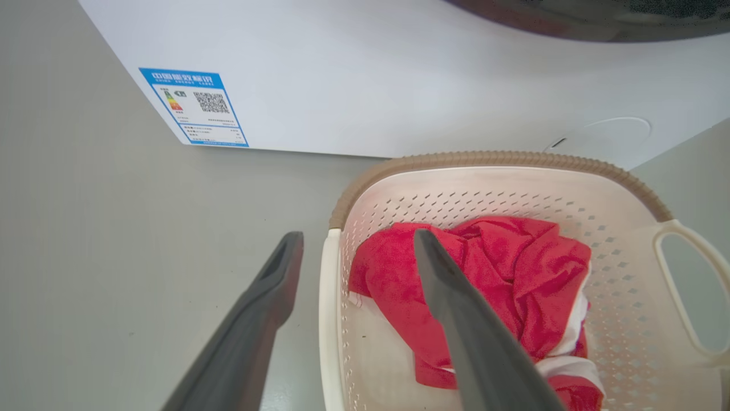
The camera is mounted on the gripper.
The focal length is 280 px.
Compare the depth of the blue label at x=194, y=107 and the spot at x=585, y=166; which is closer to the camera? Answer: Of the spot at x=585, y=166 and the blue label at x=194, y=107, the one nearer the lens is the spot at x=585, y=166.
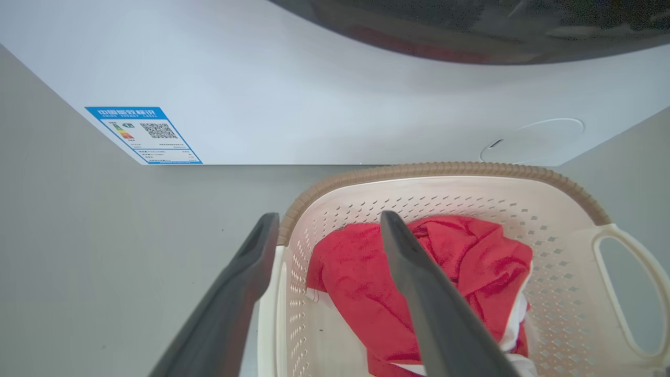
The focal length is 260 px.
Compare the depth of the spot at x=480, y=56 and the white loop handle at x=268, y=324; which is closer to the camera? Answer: Of the white loop handle at x=268, y=324 and the spot at x=480, y=56, the one nearer the lens is the spot at x=480, y=56.
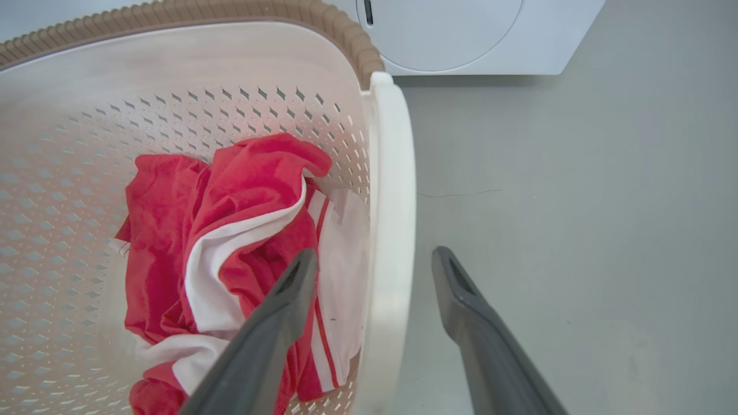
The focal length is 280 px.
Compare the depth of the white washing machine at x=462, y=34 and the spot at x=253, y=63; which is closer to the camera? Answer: Of the spot at x=253, y=63 and the white washing machine at x=462, y=34, the one nearer the lens is the spot at x=253, y=63.
